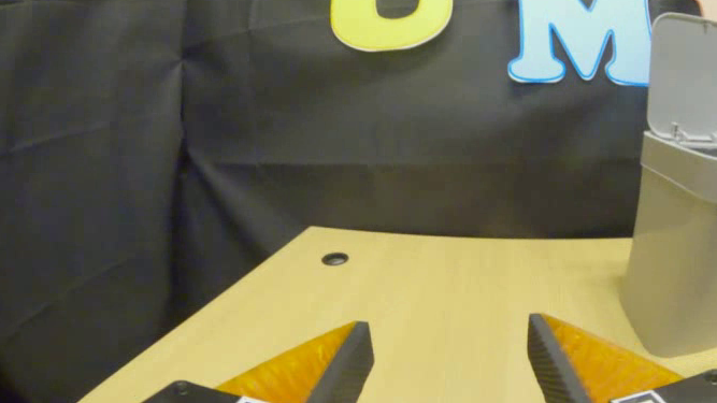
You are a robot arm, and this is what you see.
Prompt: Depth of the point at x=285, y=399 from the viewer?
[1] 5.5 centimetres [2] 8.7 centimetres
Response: 2

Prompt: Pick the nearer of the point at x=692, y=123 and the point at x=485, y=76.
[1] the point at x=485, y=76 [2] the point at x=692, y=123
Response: 2

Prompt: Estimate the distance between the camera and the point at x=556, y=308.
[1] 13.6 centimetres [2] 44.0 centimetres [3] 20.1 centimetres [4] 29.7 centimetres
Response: 2

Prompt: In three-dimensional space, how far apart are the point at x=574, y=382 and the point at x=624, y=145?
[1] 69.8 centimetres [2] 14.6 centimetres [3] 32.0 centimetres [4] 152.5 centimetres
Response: 1

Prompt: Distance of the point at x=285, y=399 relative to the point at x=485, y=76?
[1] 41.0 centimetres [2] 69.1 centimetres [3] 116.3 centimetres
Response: 2

